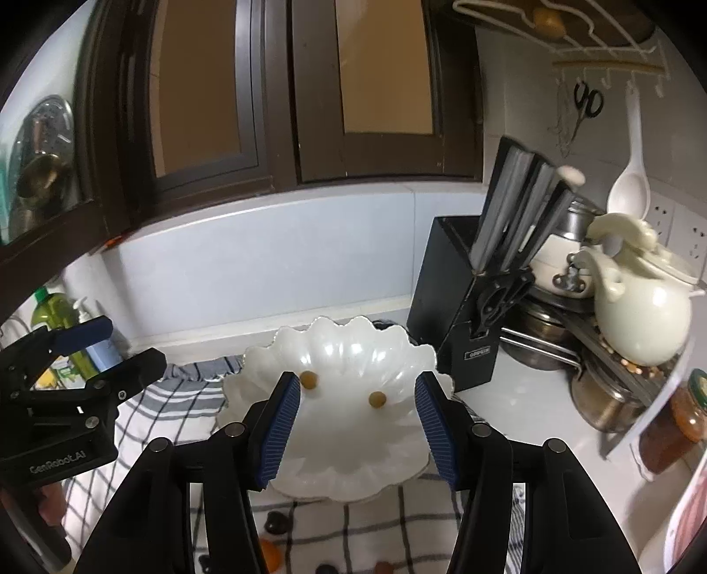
In this photo, of the spot at pixel (469, 179) and the spot at pixel (497, 297), the one closer to the camera is the spot at pixel (497, 297).
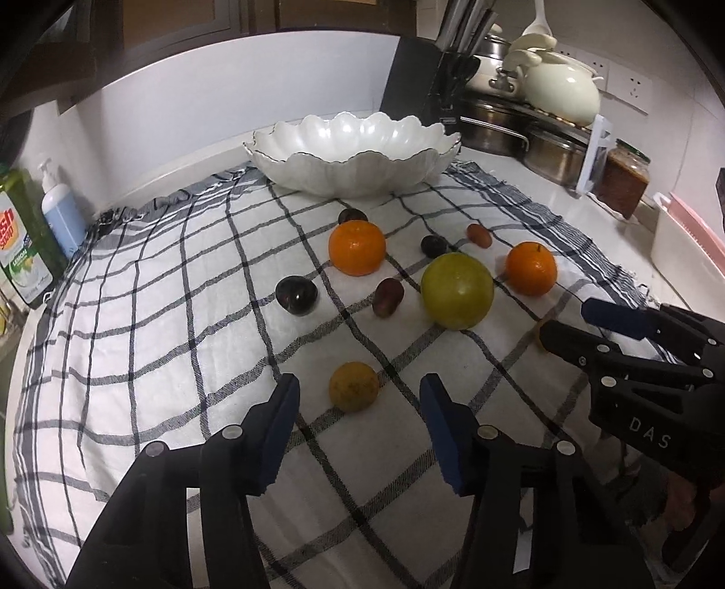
In this photo, of the spot at pixel (228, 178) and the spot at pixel (317, 226), the one closer to the camera is the spot at pixel (317, 226).
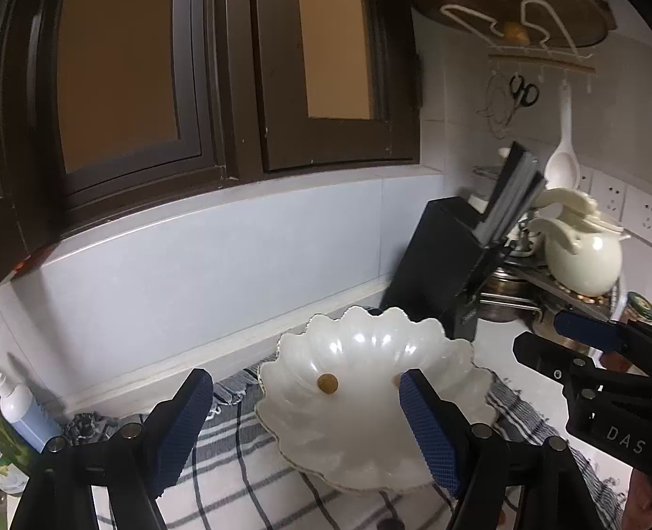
In this photo, of the spot at pixel (325, 523) and the spot at pixel (361, 203), the one closer to the camera is the spot at pixel (325, 523).
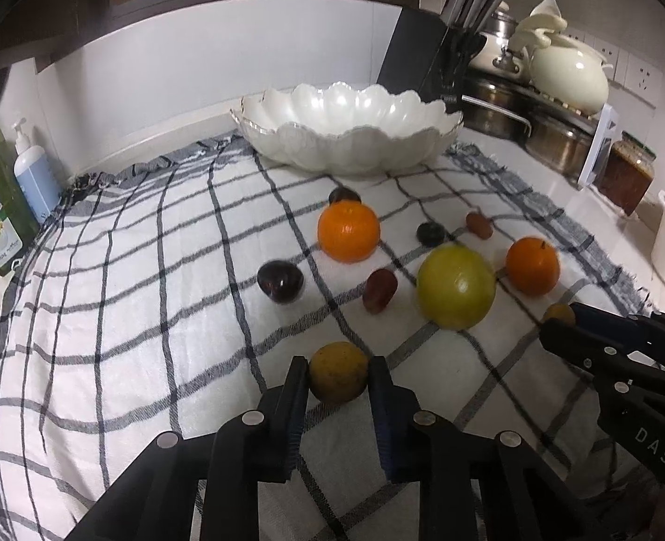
In this photo, of the spot at pixel (115, 454) and the spot at pixel (514, 273), the one closer to the camera is the spot at pixel (115, 454).
